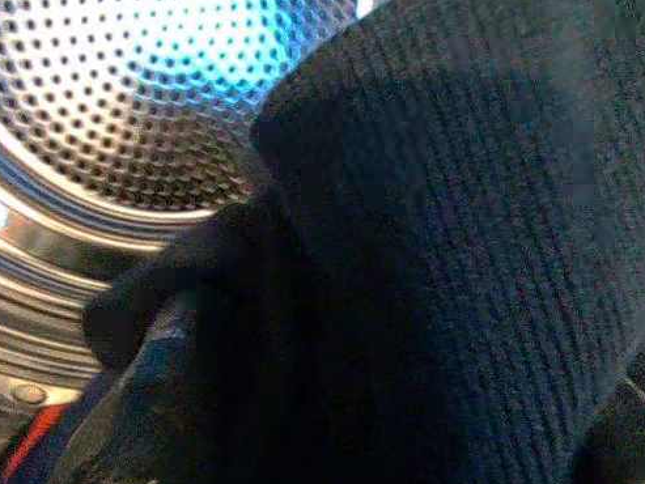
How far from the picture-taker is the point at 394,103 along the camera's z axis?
0.055m

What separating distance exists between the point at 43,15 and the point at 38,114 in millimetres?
71

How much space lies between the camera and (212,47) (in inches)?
16.99

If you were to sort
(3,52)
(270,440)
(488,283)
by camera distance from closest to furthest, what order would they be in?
1. (488,283)
2. (270,440)
3. (3,52)

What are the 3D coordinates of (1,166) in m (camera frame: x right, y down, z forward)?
(-0.241, -0.057, 0.395)

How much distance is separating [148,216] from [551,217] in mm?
417

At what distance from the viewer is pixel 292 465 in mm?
76

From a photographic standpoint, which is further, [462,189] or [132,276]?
[132,276]

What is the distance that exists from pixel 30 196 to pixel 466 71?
0.416m

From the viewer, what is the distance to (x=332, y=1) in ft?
1.468

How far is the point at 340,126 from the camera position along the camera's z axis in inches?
2.26

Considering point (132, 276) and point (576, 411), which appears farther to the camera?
point (132, 276)

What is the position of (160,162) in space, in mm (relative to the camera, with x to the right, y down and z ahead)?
(-135, -66, 444)

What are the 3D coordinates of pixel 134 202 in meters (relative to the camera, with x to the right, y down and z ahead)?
(-0.156, -0.033, 0.439)

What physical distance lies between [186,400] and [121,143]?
404 mm

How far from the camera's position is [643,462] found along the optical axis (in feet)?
0.186

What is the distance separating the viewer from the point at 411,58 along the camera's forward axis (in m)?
0.055

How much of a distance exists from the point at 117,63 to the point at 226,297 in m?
0.385

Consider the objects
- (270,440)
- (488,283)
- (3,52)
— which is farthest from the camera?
(3,52)

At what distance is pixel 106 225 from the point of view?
0.415m

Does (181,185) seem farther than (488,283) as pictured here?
Yes

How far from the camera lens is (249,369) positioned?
0.082m
